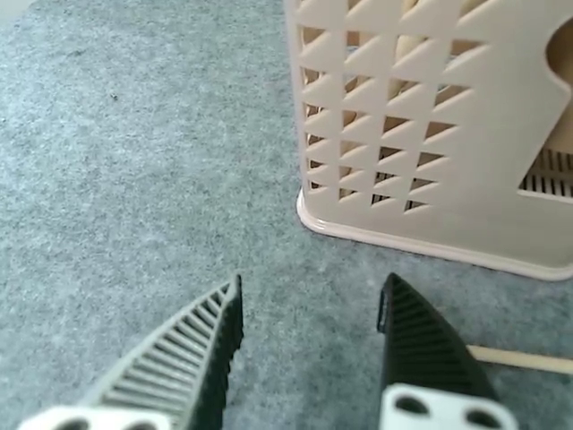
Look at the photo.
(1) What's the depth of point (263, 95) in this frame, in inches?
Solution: Somewhere near 10.2in.
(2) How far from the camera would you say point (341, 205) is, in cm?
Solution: 18.6cm, roughly.
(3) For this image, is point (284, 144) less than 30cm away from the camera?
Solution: Yep
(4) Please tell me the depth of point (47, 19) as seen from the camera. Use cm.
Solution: The camera is 33.4cm from point (47, 19).
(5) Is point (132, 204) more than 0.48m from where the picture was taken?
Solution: Nope
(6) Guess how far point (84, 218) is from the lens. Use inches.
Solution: Somewhere near 8.7in.
